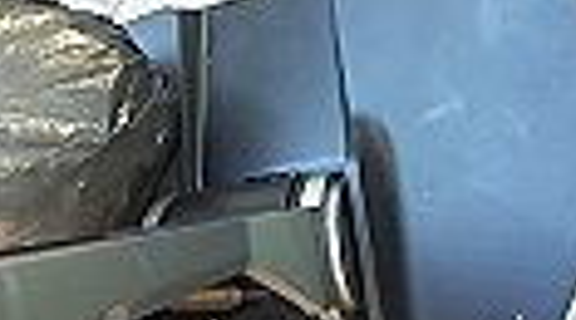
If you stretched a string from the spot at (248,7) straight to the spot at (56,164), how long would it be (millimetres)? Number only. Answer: 318
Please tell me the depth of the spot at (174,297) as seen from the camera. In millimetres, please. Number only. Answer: 206
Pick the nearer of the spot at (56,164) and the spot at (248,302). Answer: spot at (248,302)
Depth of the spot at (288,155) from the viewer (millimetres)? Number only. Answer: 484
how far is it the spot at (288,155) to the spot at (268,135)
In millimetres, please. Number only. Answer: 36
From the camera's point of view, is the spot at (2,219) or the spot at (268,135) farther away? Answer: spot at (268,135)
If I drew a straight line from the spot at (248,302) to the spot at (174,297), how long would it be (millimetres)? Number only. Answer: 102
